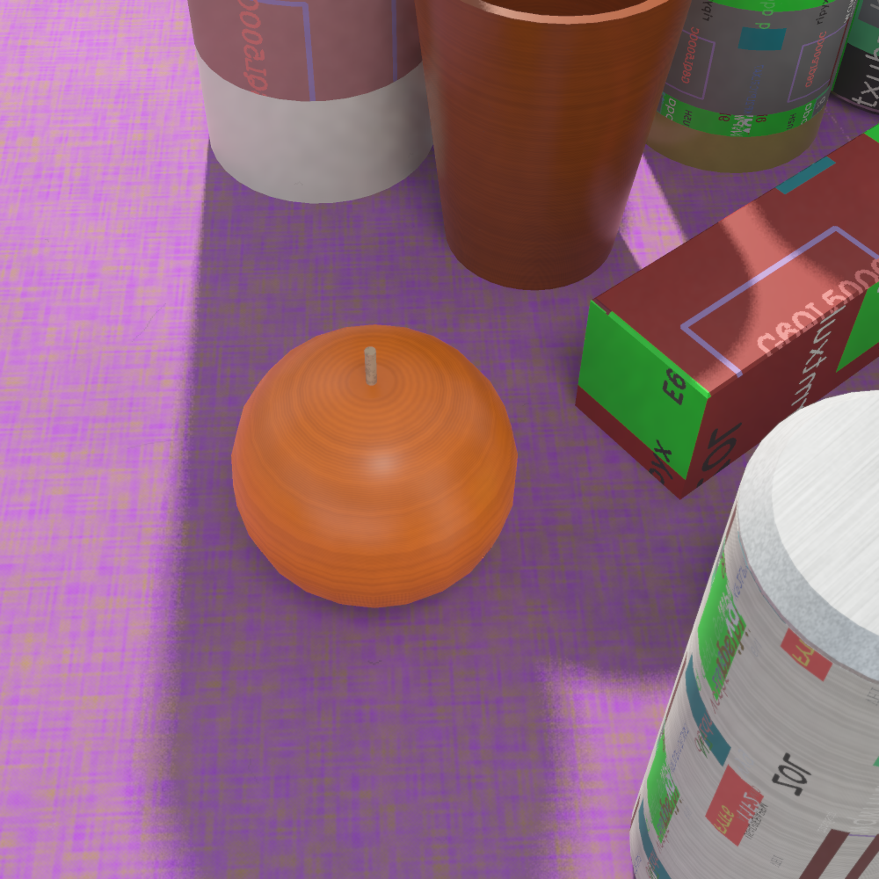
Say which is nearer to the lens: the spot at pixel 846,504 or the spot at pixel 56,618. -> spot at pixel 846,504
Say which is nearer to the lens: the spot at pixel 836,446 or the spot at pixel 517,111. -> spot at pixel 836,446
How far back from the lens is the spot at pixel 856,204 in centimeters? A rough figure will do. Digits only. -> 36
